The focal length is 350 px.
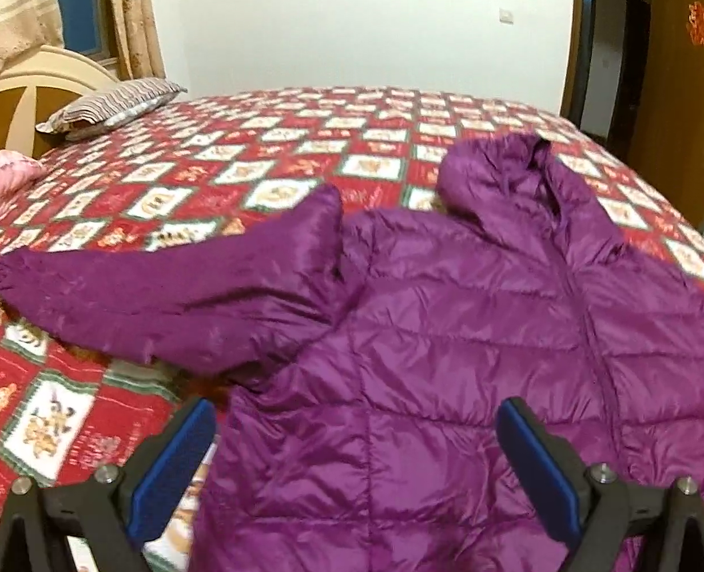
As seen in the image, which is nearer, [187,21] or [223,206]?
[223,206]

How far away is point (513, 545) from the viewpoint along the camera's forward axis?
0.384ft

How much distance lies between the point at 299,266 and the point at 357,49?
78.14 inches

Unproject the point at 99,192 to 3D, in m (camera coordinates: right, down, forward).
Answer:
(-0.437, -0.167, 0.478)

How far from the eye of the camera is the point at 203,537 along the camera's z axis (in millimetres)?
122

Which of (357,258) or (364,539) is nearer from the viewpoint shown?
(364,539)

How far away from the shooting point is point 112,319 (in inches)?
9.06

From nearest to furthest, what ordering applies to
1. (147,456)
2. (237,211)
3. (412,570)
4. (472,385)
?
(147,456), (412,570), (472,385), (237,211)

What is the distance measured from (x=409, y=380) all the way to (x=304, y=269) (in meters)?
0.093

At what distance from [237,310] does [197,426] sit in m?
0.115

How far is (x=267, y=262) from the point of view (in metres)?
0.225

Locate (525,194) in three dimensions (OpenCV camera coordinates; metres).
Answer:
(0.213, -0.114, 0.385)

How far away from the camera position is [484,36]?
5.120 ft

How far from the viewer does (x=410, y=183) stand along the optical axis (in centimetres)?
43.2

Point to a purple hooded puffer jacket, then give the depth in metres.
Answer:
(449,369), 0.200 metres

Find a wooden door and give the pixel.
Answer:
(695, 83)

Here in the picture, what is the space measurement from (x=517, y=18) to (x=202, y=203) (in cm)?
214.5

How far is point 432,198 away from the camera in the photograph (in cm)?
40.2

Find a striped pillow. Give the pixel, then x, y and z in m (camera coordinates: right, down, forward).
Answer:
(112,103), at (-0.888, -0.689, 0.950)

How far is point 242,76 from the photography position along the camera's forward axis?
178.4 centimetres
